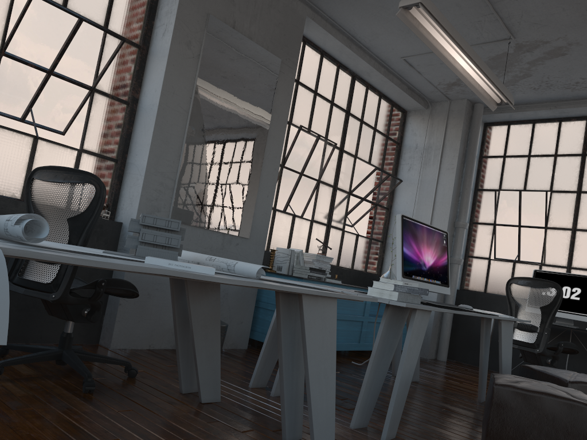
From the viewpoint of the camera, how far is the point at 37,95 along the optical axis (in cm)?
351

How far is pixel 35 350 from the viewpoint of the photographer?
2778 millimetres

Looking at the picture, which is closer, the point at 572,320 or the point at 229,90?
the point at 229,90

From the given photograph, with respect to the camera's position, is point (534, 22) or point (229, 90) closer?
point (229, 90)

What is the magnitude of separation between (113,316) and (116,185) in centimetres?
97

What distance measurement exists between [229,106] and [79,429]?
9.39 feet

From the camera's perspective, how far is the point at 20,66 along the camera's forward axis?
3321mm

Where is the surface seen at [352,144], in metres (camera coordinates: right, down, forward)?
(0.70, -1.07, 6.08)

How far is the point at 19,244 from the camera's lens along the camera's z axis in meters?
1.51

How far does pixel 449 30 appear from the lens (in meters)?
3.59

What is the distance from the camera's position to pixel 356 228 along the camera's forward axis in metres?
36.9

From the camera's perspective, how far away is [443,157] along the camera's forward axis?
6438 mm

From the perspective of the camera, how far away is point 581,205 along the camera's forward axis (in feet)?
19.5

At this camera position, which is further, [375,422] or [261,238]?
[261,238]

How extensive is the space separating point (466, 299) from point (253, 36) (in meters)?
4.16

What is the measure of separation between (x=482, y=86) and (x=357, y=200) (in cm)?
224

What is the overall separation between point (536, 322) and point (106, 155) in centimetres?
397

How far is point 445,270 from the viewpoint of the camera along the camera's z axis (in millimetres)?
3756

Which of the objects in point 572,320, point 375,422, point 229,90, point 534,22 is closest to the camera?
point 375,422

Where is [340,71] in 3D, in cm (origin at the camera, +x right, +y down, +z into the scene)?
(53, -185, 579)

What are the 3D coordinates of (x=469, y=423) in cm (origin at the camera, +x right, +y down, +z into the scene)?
(112, 120, 323)

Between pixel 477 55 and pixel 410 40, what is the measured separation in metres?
1.29

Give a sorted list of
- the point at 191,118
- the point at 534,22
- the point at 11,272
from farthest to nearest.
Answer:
the point at 534,22, the point at 191,118, the point at 11,272
